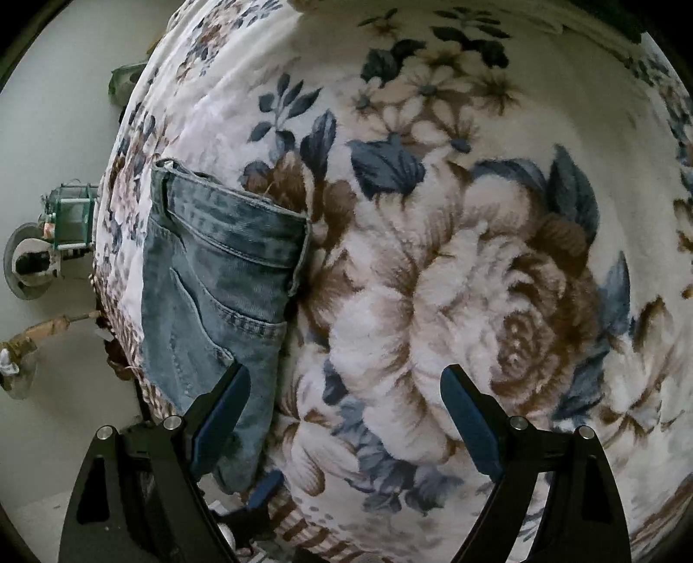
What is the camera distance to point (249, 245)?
170mm

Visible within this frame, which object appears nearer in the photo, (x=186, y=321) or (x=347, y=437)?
(x=347, y=437)

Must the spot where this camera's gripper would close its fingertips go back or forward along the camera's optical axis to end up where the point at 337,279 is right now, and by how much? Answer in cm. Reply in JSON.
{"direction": "forward", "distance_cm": 6.8}

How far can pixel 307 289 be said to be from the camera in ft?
0.687

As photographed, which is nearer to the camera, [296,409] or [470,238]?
[470,238]

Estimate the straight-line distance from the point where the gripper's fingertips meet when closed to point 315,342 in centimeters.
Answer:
8.8

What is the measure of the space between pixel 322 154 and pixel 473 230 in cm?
12.4

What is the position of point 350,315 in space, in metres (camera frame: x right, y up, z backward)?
(0.003, -0.015, -0.196)

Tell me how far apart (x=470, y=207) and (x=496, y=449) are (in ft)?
0.462

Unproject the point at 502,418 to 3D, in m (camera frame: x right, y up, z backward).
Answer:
(0.052, -0.041, -0.072)

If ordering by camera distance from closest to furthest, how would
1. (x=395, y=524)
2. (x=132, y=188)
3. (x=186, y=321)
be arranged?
1. (x=395, y=524)
2. (x=186, y=321)
3. (x=132, y=188)

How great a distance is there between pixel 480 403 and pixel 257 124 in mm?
272

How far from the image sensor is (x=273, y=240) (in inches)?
6.71

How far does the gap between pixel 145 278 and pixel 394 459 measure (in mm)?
353

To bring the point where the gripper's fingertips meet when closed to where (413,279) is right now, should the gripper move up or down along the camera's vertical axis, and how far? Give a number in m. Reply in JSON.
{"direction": "up", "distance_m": 0.047}

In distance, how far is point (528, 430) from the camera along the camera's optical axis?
63mm

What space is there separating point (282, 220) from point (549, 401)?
0.740 feet

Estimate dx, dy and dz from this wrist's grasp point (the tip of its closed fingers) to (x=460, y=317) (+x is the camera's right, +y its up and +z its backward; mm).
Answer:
(74, 22, -35)

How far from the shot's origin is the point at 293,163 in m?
0.198

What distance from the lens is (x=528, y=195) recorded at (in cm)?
13.4

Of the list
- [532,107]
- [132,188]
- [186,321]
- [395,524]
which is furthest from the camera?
[132,188]

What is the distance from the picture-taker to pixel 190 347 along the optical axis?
0.926ft

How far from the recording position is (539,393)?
0.143 metres

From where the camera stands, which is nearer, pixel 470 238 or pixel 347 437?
pixel 470 238

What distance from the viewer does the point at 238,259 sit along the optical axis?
0.175m

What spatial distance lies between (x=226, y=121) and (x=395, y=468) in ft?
1.238

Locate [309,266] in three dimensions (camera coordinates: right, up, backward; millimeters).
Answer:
(-28, 22, -206)
